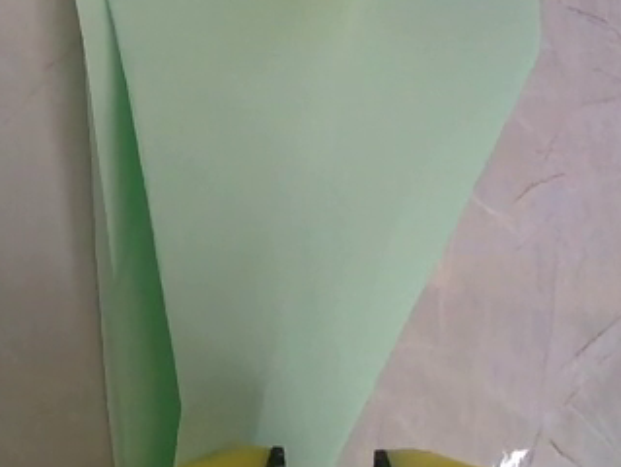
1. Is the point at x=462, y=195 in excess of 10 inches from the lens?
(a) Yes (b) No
(b) No
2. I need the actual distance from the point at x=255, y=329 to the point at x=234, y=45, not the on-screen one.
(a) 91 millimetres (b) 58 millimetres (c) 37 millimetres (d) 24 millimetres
(c) 37 millimetres
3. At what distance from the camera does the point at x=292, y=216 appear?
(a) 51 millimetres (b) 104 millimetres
(b) 104 millimetres
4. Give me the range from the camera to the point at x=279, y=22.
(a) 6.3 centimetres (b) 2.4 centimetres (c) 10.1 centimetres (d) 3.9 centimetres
(c) 10.1 centimetres
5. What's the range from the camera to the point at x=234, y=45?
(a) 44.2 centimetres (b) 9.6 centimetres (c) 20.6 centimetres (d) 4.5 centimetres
(b) 9.6 centimetres
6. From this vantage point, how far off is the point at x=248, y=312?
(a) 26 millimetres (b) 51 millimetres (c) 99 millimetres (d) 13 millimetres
(c) 99 millimetres
